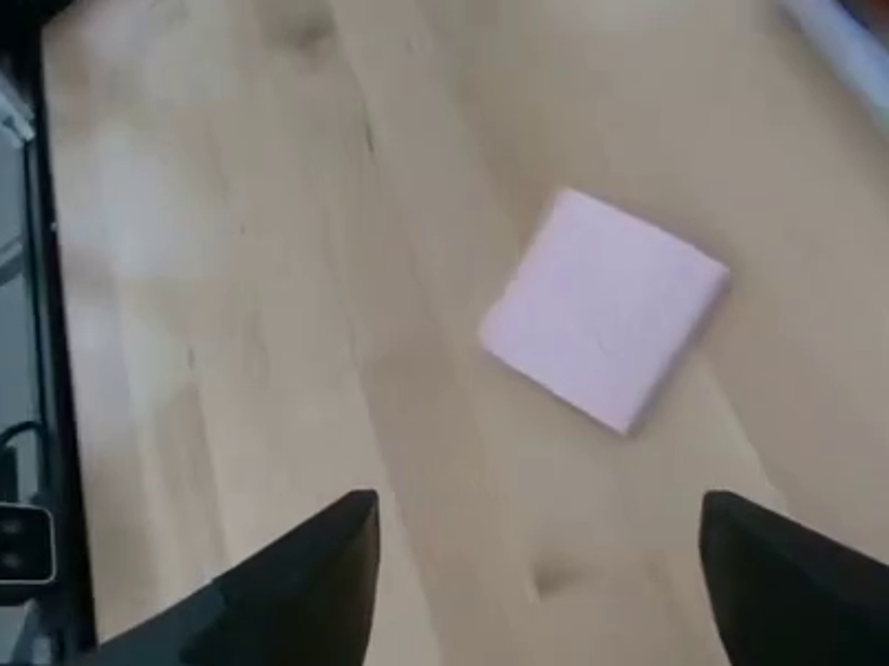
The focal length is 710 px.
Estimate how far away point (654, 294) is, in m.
0.274
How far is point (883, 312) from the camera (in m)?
0.243
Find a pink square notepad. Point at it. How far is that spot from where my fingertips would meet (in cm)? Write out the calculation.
Where the fingertips would meet: at (546, 514), depth ≈ 10.9 cm
Pink square notepad: at (594, 318), depth ≈ 28.1 cm
Ahead = object depth - fingertip depth = 28.1 - 10.9 = 17.2 cm
Right of the fingertips ≈ 3.6 cm
Down from the fingertips ≈ -4.8 cm
Distance = √(ahead² + right² + down²) = √(17.2² + 3.6² + (-4.8)²) = 18.2 cm
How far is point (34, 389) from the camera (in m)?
0.431
